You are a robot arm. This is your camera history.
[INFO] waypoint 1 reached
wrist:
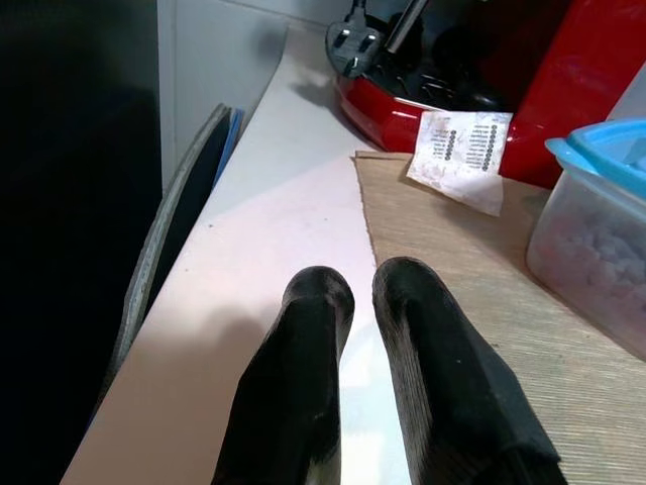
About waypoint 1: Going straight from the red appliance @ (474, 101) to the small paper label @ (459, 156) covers six centimetres.
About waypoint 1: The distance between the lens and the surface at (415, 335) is seven centimetres.
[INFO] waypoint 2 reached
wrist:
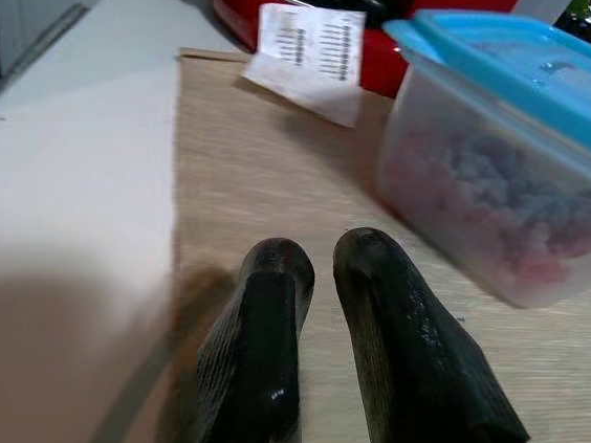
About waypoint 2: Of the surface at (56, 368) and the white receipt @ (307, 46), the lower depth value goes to the surface at (56, 368).
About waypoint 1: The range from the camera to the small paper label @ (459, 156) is thirty-four centimetres.
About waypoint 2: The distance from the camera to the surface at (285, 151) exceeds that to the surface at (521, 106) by seven centimetres.
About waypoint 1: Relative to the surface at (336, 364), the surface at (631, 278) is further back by fifteen centimetres.
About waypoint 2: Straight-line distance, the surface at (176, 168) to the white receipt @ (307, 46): fifteen centimetres.
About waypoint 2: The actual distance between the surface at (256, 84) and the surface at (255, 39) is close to five centimetres.
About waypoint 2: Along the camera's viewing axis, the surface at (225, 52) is thirty centimetres out.
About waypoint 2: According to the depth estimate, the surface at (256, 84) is twenty-eight centimetres from the camera.
